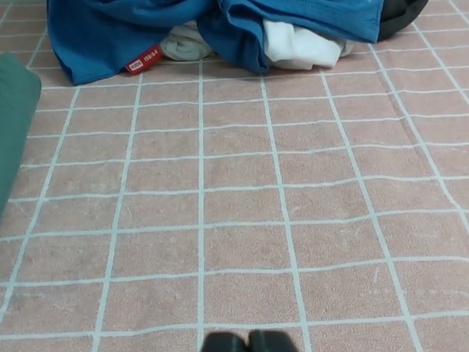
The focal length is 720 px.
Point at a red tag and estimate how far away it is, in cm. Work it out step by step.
Position in the image: (147, 59)
Opposite edges: (128, 72), (160, 51)
Apparent size = √((160 − 128)² + (72 − 51)²) = 38 px
Actual size ≈ 3.1 cm
Distance from the camera = focal length × actual size ÷ apparent size = 720 × 3.1 ÷ 38 = 58.7 cm
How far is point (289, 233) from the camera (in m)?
0.398
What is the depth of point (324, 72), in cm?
56.6
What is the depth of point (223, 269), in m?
0.374
